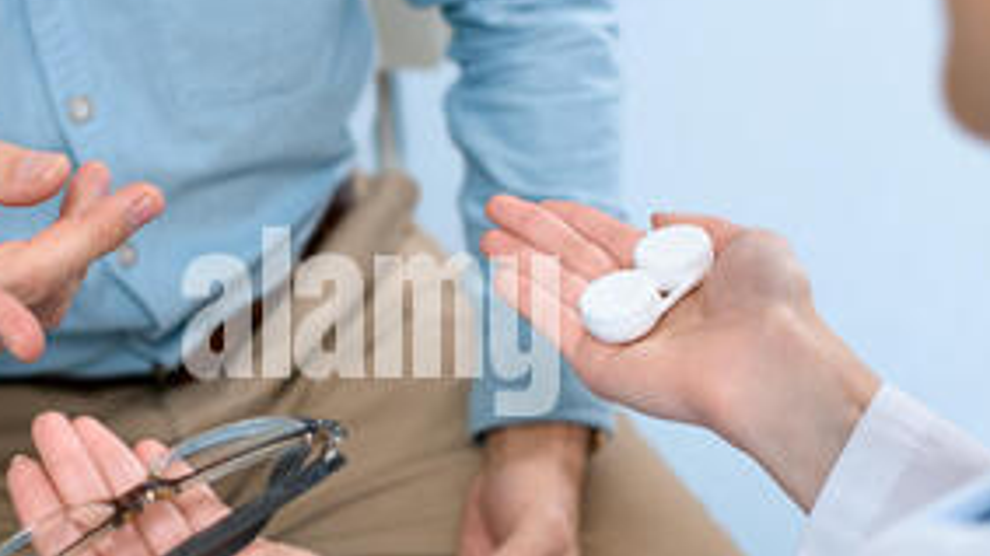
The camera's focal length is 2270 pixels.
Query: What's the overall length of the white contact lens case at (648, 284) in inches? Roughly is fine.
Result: around 2 inches
